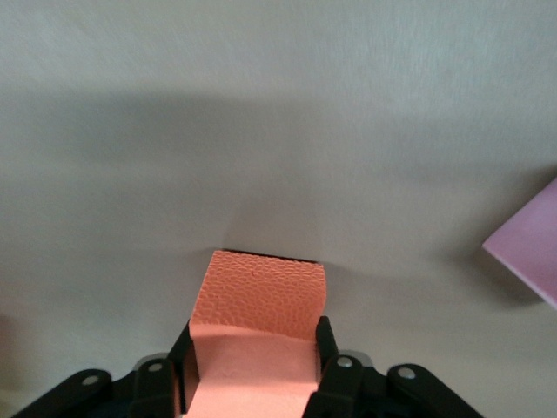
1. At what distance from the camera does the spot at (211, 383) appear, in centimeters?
14 centimeters
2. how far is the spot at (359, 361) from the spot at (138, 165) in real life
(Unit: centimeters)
14 centimeters
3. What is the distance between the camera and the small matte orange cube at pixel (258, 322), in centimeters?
14 centimeters
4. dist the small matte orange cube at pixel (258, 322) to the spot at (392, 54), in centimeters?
13 centimeters
